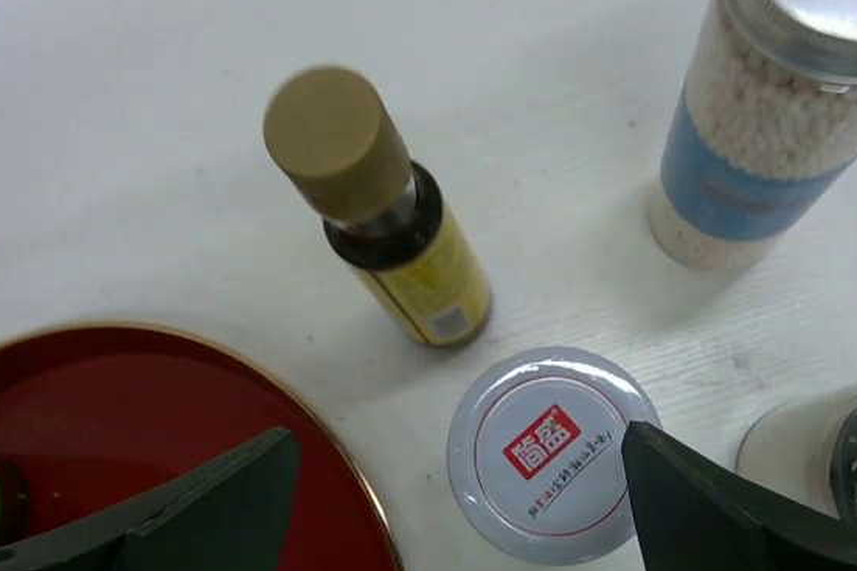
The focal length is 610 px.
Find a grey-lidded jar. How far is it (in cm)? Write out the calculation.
Pixel: (550, 474)
Opposite edges: (525, 561), (571, 348)
Size in the image = √((571 - 525)² + (561 - 348)²) = 218 px
Actual size ≈ 6.1 cm
Depth = focal length × actual size / size in the image = 610 × 6.1 / 218 = 17.1 cm
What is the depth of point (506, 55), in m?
0.303
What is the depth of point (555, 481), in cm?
16.9
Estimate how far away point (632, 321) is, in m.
0.270
